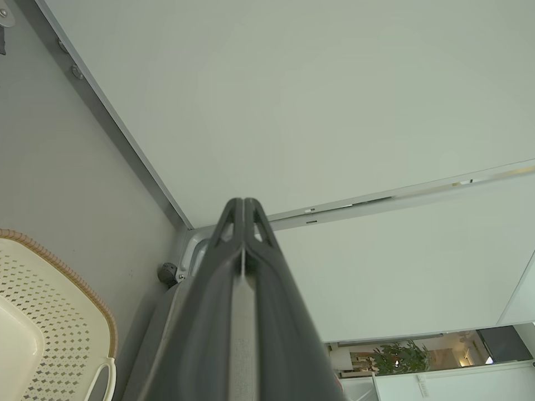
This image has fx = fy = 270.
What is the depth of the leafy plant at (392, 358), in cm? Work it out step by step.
Real size: about 81.5 cm
Endpoints: (372, 361), (428, 354)
Size in pixels = sqrt((428 - 372)^2 + (361 - 354)^2) = 56 px
Distance from the camera = focal length * real size / size in pixels = 270 * 81.5 / 56 = 392.9 cm
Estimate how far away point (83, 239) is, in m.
0.61
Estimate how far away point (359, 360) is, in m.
4.45
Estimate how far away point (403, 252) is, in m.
0.96
